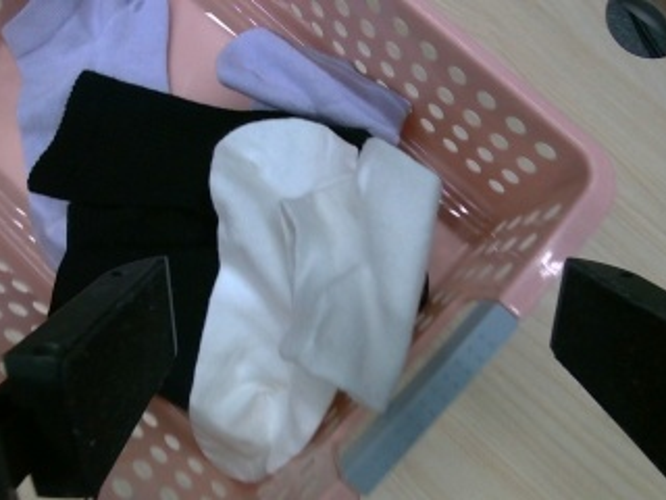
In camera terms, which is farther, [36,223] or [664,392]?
[36,223]

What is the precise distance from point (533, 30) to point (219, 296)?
0.741 ft

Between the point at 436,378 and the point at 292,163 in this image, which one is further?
the point at 292,163

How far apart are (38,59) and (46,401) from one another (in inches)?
10.07

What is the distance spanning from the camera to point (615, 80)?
253 mm

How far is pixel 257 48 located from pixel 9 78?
0.144 metres

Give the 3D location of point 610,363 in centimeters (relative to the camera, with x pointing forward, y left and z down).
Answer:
(8.3, -5.1, 2.1)

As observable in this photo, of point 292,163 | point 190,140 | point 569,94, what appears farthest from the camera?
point 569,94

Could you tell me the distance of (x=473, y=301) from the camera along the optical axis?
0.556ft

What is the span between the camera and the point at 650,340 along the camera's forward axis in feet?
0.242

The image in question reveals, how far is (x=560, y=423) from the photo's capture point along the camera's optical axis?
0.760 feet

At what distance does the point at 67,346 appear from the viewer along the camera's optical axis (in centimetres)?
6.1

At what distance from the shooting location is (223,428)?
212mm

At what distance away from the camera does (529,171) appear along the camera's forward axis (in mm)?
192

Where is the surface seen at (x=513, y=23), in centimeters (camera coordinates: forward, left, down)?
(25.6, -10.2, -12.8)

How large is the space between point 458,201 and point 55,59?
233mm

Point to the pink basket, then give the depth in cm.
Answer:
(548, 178), 18.5 cm

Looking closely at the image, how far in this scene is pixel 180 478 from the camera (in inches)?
7.44
